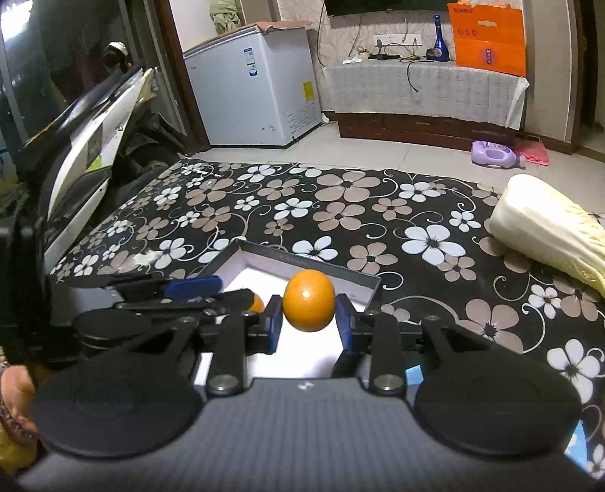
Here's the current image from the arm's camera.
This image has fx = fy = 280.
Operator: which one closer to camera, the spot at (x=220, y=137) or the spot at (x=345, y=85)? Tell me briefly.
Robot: The spot at (x=345, y=85), I think.
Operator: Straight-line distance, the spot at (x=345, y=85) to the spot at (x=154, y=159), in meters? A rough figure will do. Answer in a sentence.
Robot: My estimate is 1.2 m.
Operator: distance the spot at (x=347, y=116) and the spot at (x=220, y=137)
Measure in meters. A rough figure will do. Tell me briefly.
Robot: Approximately 1.0 m.
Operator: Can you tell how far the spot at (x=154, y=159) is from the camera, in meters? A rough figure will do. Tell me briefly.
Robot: About 1.3 m from the camera.
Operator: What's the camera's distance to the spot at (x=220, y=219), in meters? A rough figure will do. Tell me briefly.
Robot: Close to 0.4 m.
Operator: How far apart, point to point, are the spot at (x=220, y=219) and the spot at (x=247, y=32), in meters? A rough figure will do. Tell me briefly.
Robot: Looks like 1.6 m.
